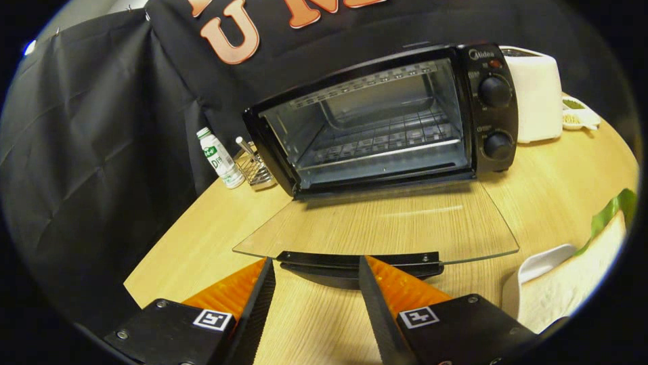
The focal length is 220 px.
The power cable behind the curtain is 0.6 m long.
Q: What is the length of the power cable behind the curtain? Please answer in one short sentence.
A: The power cable behind the curtain is 0.6 m long.
Q: Could you figure out which of the point at (272,40) and the point at (307,135) is farther away?
A: the point at (272,40)
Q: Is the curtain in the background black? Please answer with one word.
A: Yes
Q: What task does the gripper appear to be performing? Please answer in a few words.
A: Opening or closing an oven door.
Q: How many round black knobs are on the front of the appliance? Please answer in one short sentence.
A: There are two round black knobs on the front of the appliance.
Q: how far away is the point at (181,79) from the camera in this shot
A: 30 in
Q: Say the depth of the point at (365,139).
A: 15 in
Q: How far away from the viewer does the toaster oven at pixel (380,121) sit?
A: 16 in
